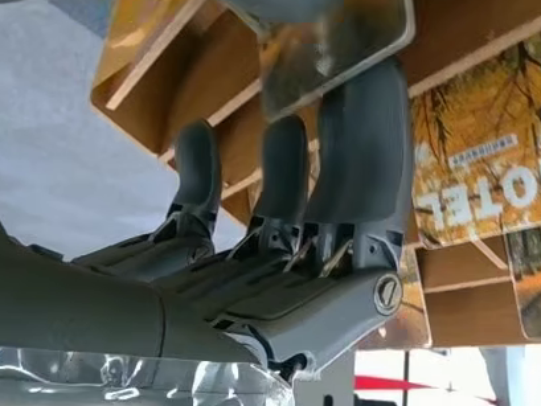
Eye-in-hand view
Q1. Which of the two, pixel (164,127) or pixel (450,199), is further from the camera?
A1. Looks like pixel (164,127).

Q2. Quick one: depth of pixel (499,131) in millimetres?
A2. Estimated at 151 millimetres.

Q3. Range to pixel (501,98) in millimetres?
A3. Around 151 millimetres.

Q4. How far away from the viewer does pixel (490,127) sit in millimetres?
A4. Maybe 154 millimetres.

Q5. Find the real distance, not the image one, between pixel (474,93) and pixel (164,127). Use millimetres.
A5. It's about 138 millimetres.

